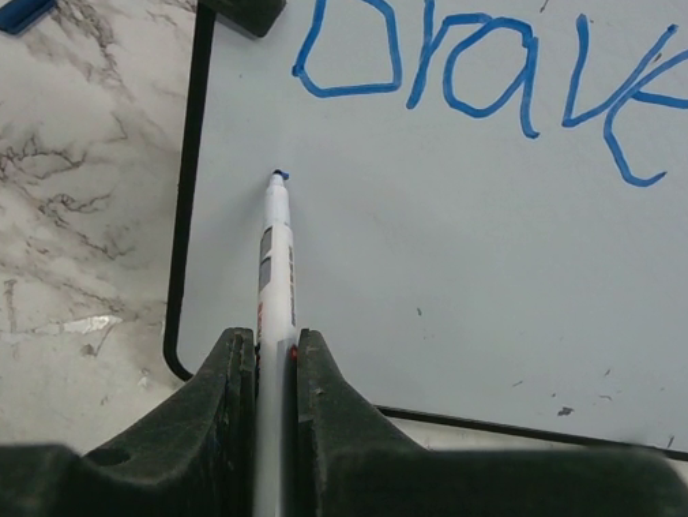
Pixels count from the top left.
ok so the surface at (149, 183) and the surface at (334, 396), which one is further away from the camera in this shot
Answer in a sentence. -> The surface at (149, 183) is the more distant one.
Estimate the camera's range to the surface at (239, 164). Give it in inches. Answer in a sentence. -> That's 7.9 inches.
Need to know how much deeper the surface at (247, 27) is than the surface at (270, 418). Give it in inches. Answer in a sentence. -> The surface at (247, 27) is 2.0 inches farther back.
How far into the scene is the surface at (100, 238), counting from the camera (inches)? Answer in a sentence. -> I'd estimate 11.4 inches.
